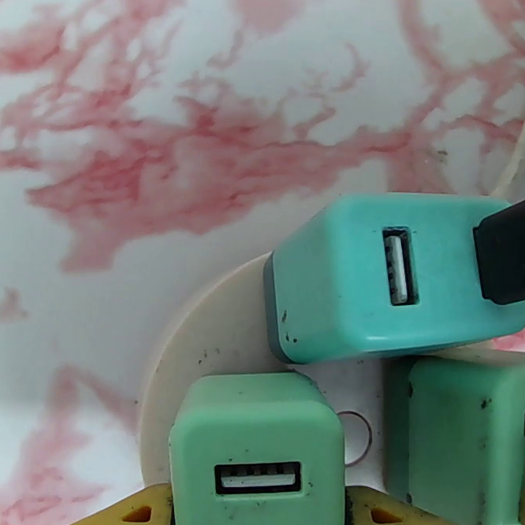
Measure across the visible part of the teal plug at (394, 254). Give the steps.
Physical size ≈ 2.5 cm
Edge pixels: (389, 193), (403, 353)
Size in pixels = √((403 - 389)² + (353 - 193)²) = 161 px
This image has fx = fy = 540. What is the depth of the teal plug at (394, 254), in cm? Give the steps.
Depth = focal length · physical size / size in pixels = 540 · 2.5 / 161 = 8.4 cm
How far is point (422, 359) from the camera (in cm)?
11.0
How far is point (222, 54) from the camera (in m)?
0.165
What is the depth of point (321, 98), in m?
0.167
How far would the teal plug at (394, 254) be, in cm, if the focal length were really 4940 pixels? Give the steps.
Depth = focal length · physical size / size in pixels = 4940 · 2.5 / 161 = 76.7 cm
